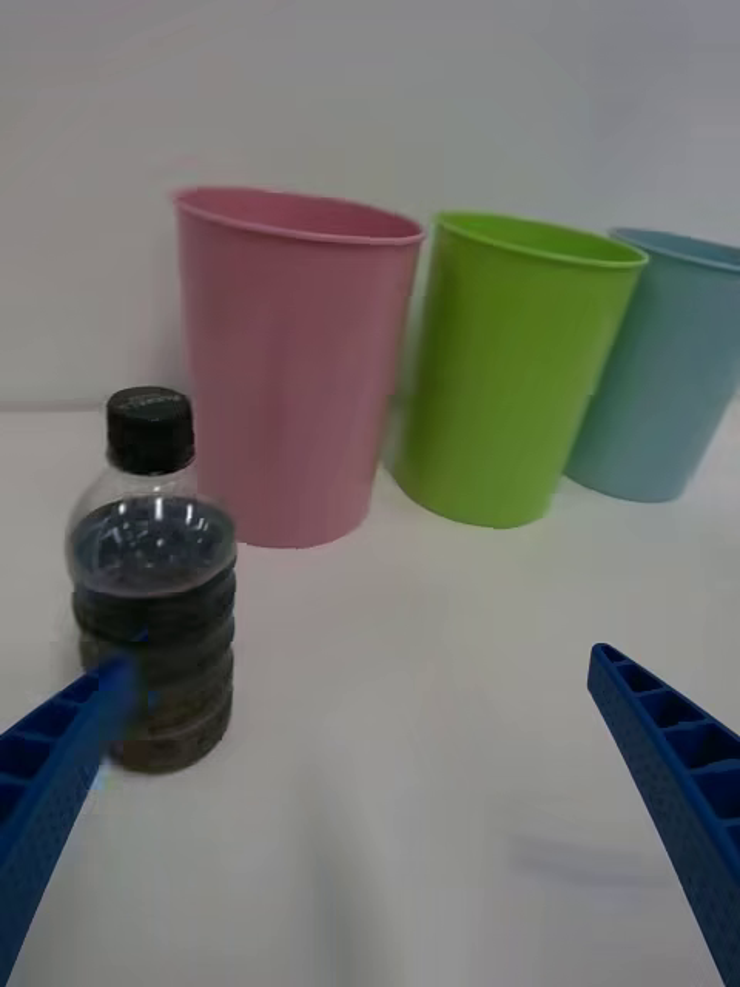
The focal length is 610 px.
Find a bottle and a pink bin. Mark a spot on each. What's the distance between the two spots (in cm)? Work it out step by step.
Bottle: at (142, 560), depth ≈ 22.4 cm
Pink bin: at (293, 336), depth ≈ 35.7 cm
Gap across the image ≈ 12.4 cm
Depth gap = 35.7 - 22.4 = 13.3 cm
Total distance = sqrt(gap across the image^2 + depth gap^2) = sqrt(12.4^2 + 13.3^2) = 18.2 cm
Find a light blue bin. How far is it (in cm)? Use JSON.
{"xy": [677, 358], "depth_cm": 50.1}
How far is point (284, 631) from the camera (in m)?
0.377
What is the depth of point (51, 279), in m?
0.515
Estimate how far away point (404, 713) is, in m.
0.333
